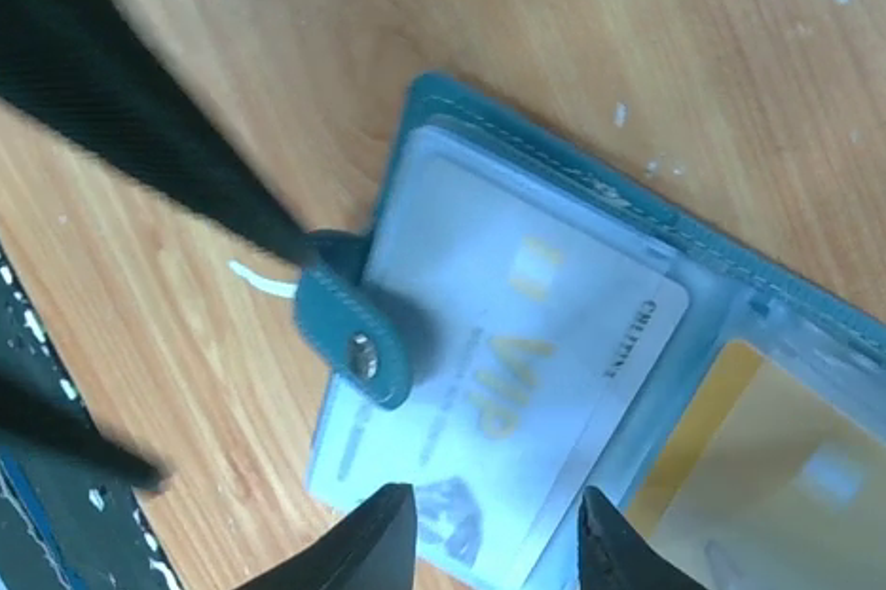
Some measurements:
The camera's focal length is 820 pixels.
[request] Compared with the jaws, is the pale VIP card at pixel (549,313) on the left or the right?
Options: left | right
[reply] right
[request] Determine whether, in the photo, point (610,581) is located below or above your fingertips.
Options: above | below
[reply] below
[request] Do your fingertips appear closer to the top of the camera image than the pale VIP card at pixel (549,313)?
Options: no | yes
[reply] no
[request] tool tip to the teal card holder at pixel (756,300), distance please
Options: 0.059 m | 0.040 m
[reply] 0.059 m
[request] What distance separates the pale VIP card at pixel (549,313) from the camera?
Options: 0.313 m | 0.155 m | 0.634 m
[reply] 0.155 m
